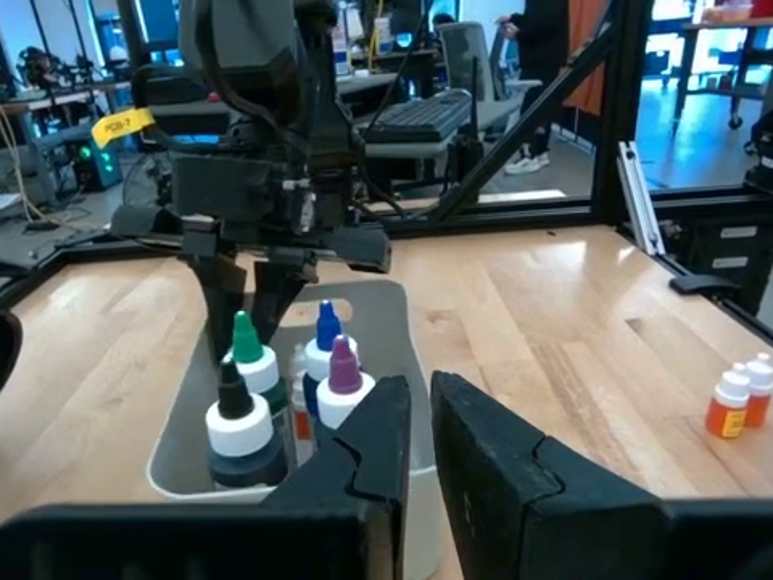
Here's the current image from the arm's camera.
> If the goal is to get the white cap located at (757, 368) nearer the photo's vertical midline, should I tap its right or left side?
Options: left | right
right
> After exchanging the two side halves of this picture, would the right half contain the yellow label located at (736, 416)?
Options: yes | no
no
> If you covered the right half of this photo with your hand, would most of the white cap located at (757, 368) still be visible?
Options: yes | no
no
